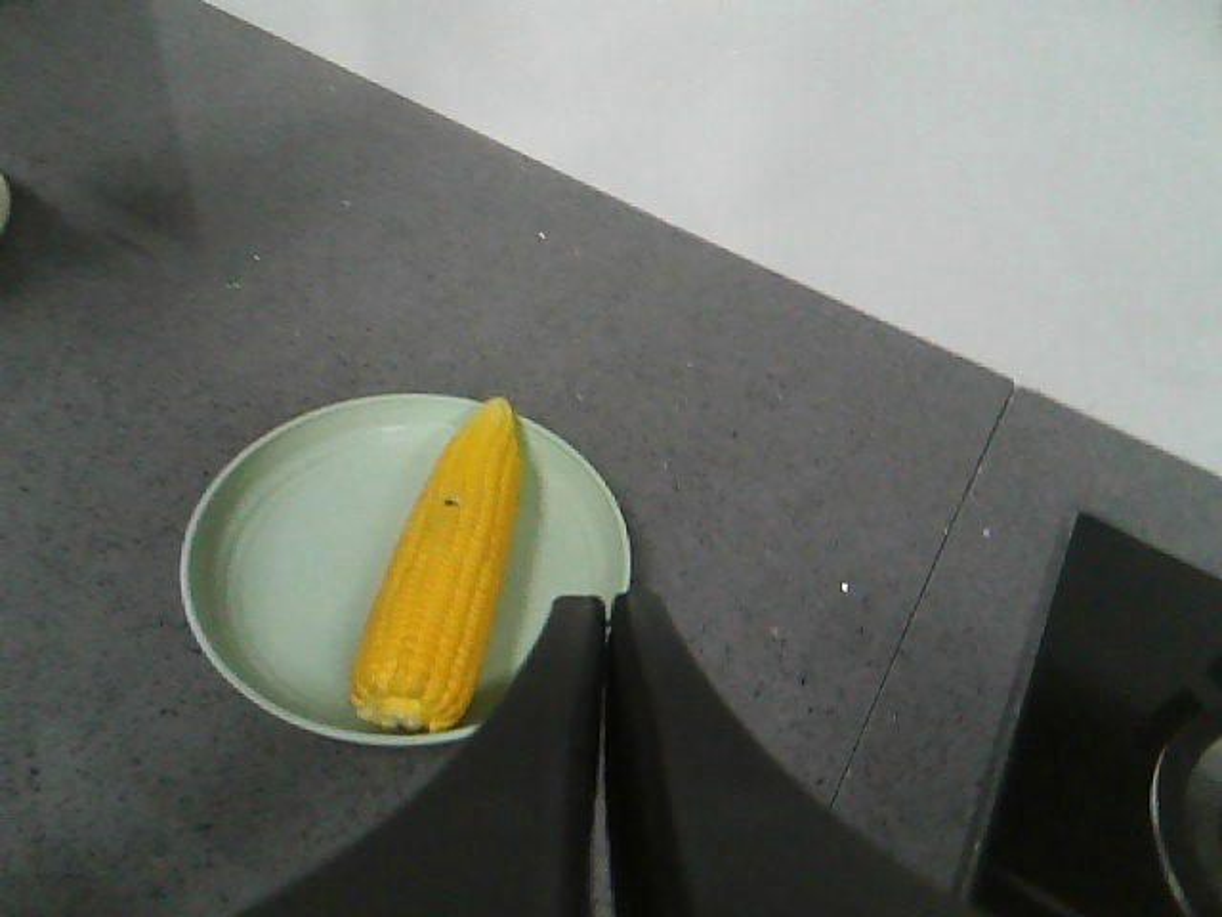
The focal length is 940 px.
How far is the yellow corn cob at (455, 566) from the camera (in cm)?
40.2
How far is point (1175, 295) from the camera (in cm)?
56.6
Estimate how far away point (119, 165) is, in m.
0.643
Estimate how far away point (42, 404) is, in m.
0.482
